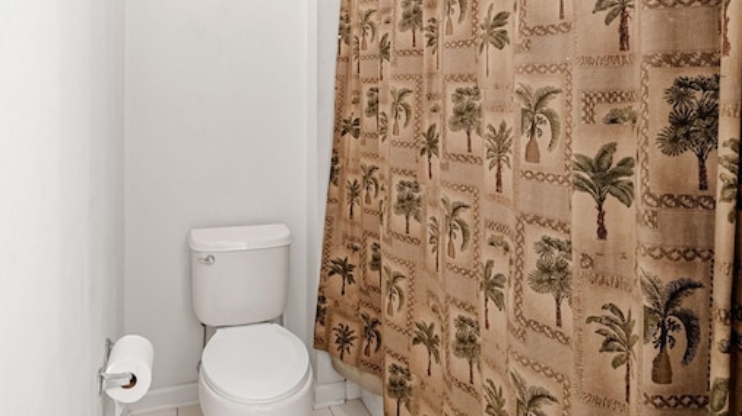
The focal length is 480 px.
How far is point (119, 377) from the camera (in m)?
0.992
